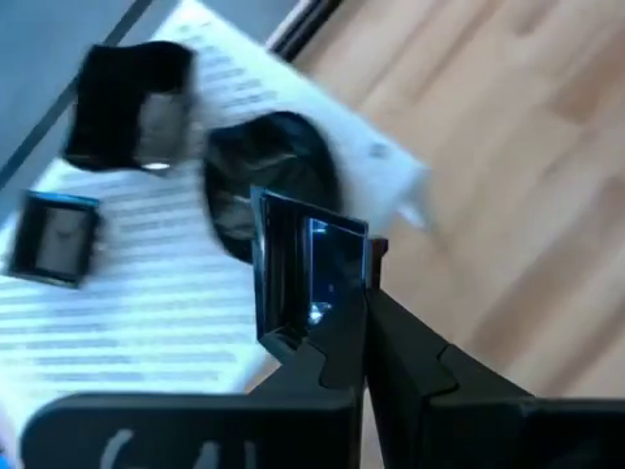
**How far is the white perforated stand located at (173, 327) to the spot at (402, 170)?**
around 17.6 cm

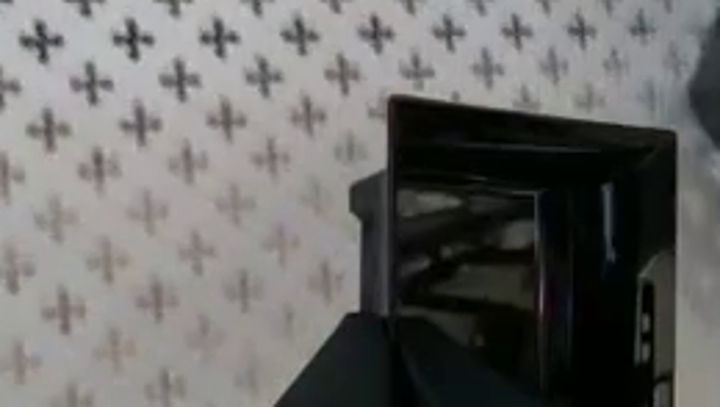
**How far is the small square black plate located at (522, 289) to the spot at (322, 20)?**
around 7.1 cm

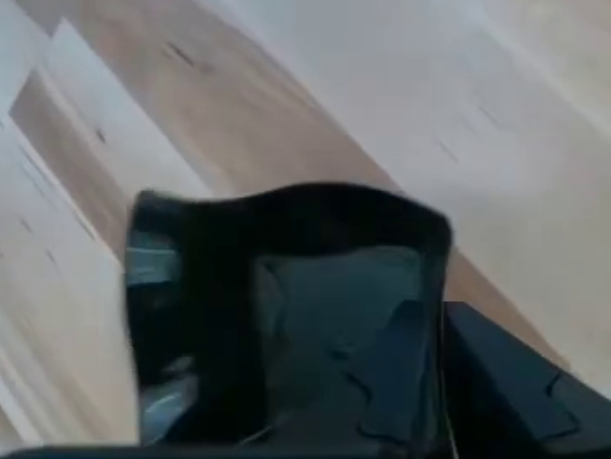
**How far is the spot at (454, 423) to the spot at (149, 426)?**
around 11.9 cm

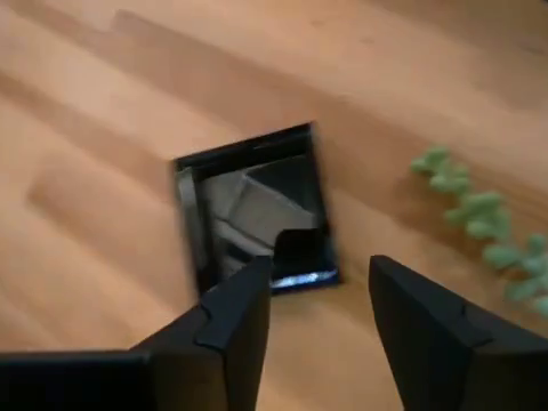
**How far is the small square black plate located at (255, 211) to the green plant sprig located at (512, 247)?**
around 10.0 cm

